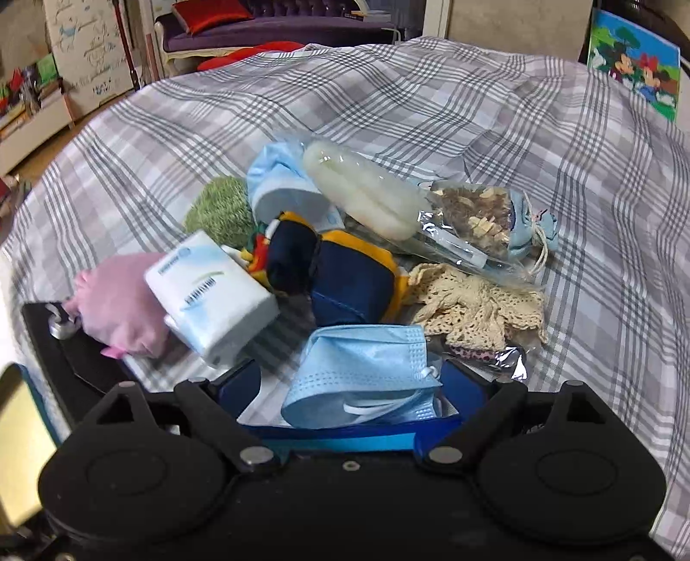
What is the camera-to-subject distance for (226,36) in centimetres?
114.6

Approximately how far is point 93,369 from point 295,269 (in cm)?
15.7

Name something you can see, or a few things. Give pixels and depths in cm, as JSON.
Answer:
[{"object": "plaid cloth", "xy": [475, 108], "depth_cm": 38.9}, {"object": "pale wrapped roll", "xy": [367, 190], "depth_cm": 18.1}, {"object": "blue-and-white container", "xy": [345, 436], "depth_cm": 10.6}, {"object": "navy-and-yellow cloth", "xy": [345, 276], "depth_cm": 17.4}, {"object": "green scrubber", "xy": [222, 212], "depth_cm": 21.4}, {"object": "pink pouch", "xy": [121, 302], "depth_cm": 16.9}]

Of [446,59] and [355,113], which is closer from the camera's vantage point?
[355,113]

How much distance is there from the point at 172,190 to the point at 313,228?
0.206m

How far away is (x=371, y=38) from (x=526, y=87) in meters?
0.833

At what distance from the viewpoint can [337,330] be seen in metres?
0.135

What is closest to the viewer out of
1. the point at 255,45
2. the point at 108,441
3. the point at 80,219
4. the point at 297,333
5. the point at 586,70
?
the point at 108,441

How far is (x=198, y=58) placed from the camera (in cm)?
148.9

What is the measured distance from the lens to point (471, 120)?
39.5cm

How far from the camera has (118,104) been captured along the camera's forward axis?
413 millimetres

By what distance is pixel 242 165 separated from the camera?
0.319 meters

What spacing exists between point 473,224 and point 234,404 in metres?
0.185

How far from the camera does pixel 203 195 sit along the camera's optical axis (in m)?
0.225

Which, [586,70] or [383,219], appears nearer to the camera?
[383,219]

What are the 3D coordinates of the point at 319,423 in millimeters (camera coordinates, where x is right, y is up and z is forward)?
(-13, -54, 117)

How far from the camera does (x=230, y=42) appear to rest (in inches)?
45.86

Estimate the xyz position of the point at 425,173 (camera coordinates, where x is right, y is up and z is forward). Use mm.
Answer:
(69, 109, 294)
